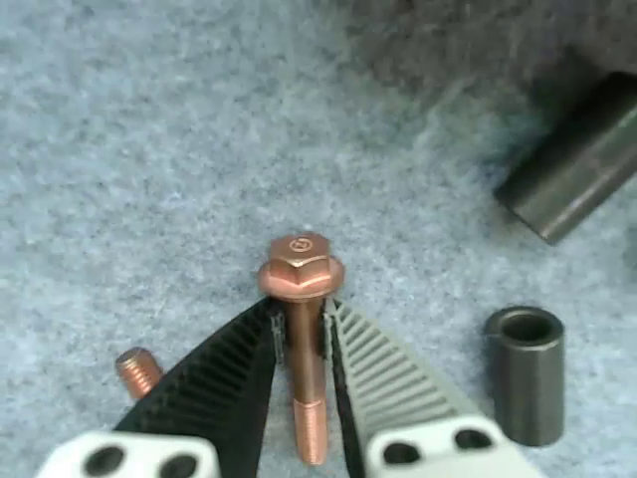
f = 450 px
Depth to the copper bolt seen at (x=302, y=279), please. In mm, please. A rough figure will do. The camera is 105 millimetres from the copper bolt seen at (x=302, y=279).
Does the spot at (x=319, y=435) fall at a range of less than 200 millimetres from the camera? Yes.
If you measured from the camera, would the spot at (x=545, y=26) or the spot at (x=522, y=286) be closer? Pretty sure it's the spot at (x=545, y=26).
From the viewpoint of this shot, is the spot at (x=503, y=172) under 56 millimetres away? No.
